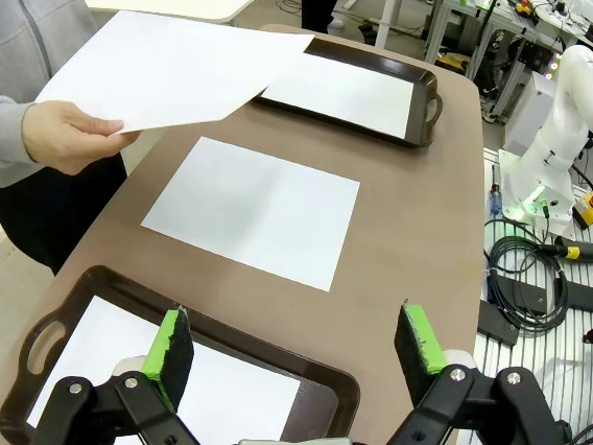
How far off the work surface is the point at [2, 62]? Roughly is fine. 237 mm
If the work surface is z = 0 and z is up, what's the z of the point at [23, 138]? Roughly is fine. 229 mm
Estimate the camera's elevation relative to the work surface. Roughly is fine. 472 mm
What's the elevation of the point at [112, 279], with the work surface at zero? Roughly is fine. 18 mm
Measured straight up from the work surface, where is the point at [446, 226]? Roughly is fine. 0 mm
